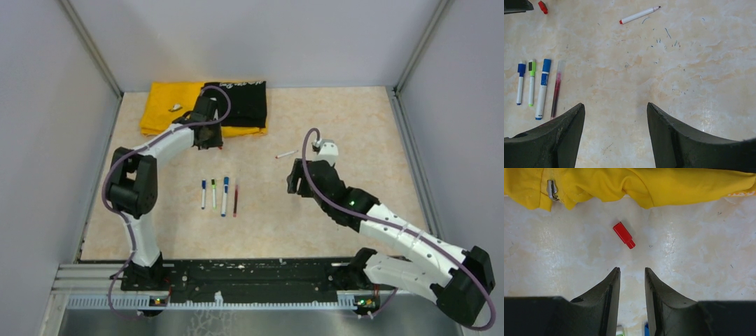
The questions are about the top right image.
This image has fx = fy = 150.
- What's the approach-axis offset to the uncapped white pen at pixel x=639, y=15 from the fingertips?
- approximately 228 mm
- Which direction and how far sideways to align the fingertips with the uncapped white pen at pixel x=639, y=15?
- right by 46 mm
